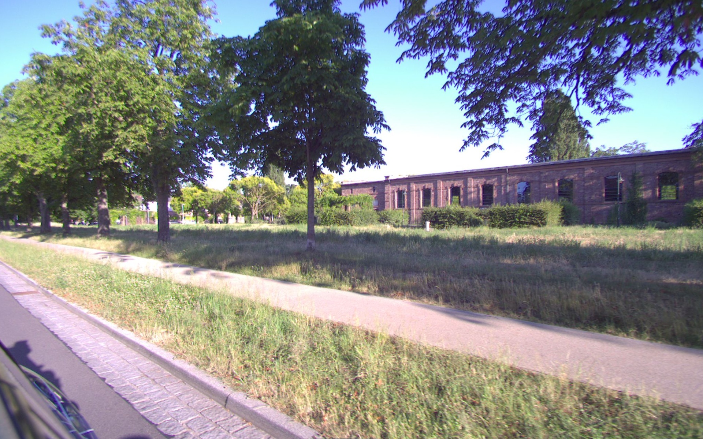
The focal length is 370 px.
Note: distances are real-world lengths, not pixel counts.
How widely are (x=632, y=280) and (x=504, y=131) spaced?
4.64 meters

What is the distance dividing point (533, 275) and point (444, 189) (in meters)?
43.5

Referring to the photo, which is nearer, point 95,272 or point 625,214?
point 95,272

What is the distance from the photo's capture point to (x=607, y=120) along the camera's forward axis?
999 centimetres

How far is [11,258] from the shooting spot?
1388cm

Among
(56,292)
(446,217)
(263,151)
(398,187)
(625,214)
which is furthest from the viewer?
(398,187)

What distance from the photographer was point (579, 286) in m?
5.76

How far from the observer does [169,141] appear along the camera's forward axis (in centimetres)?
1436

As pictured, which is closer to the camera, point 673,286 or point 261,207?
point 673,286

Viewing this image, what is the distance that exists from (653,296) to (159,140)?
50.3 feet

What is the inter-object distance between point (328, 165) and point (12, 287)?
30.0 ft

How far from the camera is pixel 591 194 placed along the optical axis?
3795cm

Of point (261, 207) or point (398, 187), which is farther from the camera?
point (261, 207)

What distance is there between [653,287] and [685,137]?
36049 mm

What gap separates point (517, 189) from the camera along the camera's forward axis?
1696 inches

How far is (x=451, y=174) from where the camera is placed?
4793 centimetres

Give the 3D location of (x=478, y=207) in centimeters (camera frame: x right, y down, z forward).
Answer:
(1665, -131, 4587)

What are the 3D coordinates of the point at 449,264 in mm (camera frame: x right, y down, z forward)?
(2308, 1005, 8196)

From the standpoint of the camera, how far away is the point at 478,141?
847 centimetres

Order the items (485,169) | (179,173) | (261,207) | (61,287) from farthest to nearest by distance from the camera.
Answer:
(261,207) > (485,169) > (179,173) > (61,287)

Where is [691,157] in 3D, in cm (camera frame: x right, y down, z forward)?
(3107, -534, 3288)

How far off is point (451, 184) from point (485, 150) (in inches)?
1593

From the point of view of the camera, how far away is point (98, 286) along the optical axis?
25.7 ft
